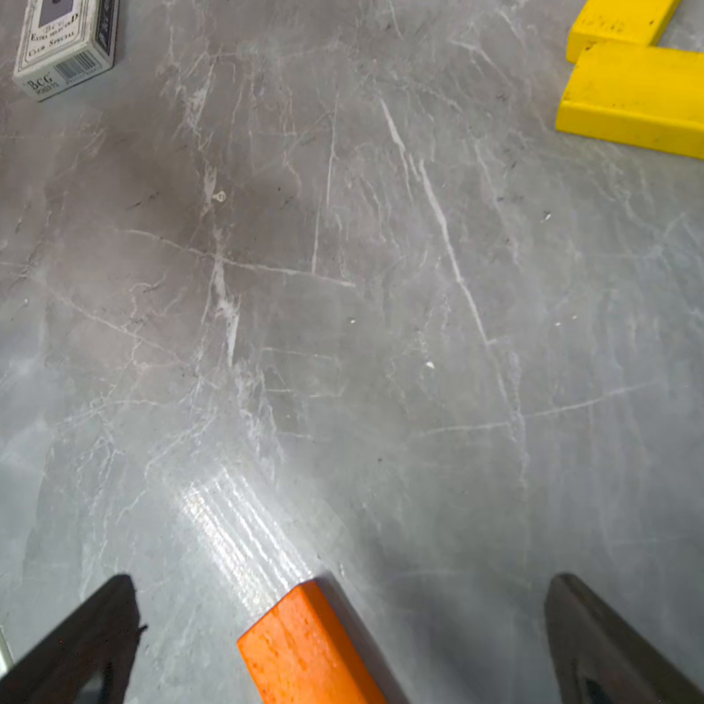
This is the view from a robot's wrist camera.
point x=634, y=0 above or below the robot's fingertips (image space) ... Above.
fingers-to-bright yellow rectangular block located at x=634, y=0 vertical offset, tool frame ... Up by 0.120 m.
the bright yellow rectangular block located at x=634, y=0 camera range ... 0.174 m.
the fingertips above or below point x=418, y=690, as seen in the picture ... Above.
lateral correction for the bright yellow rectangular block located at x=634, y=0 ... Right.
